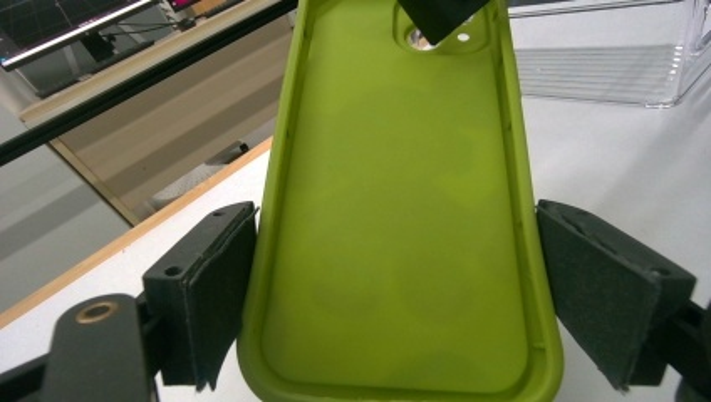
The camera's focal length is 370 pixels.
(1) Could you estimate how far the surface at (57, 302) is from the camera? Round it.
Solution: 36 cm
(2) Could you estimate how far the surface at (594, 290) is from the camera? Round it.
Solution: 7 cm
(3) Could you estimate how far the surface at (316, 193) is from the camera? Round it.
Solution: 10 cm
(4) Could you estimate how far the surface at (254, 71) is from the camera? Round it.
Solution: 142 cm
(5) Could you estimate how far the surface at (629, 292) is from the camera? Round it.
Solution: 6 cm
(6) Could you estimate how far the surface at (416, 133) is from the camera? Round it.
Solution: 11 cm
